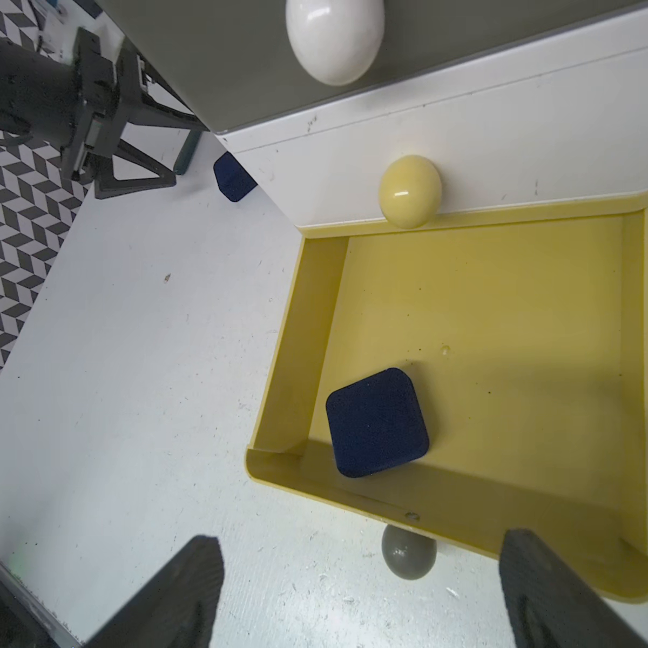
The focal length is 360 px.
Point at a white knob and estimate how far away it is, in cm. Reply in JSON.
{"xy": [333, 30], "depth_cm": 10.0}
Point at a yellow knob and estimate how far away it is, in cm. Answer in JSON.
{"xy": [409, 185], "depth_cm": 15.5}
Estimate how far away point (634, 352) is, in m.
0.170
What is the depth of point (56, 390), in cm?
44.1
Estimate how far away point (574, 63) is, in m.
0.112
